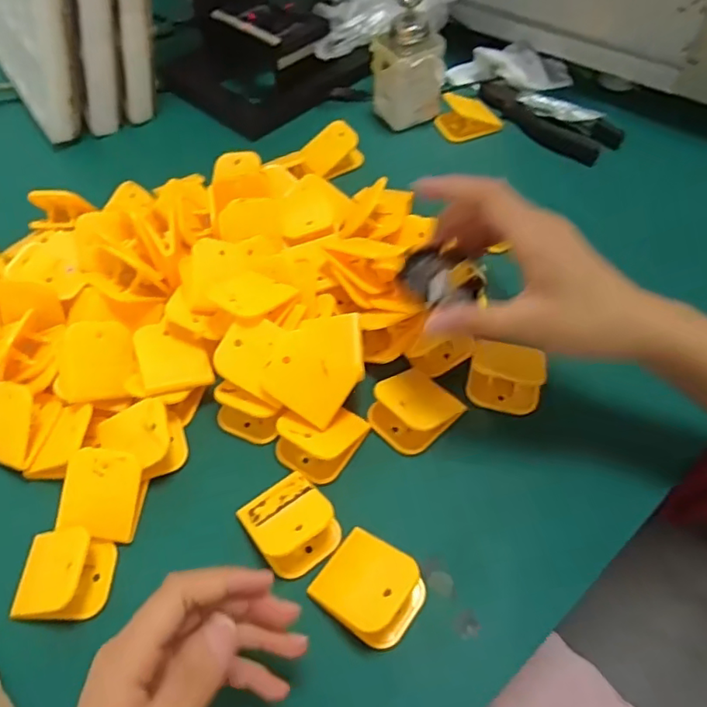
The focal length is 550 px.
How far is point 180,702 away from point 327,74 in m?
0.604

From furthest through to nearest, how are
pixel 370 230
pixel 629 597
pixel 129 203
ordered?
pixel 629 597
pixel 129 203
pixel 370 230

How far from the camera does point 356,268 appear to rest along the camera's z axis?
0.413m

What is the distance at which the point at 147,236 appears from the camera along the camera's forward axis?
0.401m

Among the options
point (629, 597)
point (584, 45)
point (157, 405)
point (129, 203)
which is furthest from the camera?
point (629, 597)

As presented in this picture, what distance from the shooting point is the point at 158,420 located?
1.164 ft

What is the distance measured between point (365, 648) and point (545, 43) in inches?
24.51

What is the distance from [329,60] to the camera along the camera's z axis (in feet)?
1.938

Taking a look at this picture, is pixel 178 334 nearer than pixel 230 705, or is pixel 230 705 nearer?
pixel 230 705

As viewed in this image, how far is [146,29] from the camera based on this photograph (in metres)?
0.551

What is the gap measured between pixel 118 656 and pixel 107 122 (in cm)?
56.8

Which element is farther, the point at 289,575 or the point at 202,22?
the point at 202,22

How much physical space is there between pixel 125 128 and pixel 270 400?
0.435 meters

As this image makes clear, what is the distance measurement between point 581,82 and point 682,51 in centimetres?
10.9

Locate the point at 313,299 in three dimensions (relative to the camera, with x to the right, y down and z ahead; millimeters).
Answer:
(-31, -39, 406)

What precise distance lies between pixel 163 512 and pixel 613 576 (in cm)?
93.7

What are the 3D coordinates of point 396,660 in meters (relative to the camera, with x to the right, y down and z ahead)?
(0.022, 0.167, 0.302)

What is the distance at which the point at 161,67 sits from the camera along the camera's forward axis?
2.089 ft

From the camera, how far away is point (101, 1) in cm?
51.9

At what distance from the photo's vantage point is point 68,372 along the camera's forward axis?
370mm

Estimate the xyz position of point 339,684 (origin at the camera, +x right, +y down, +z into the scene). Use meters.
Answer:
(-0.009, 0.179, 0.298)

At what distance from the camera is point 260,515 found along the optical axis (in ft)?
1.098
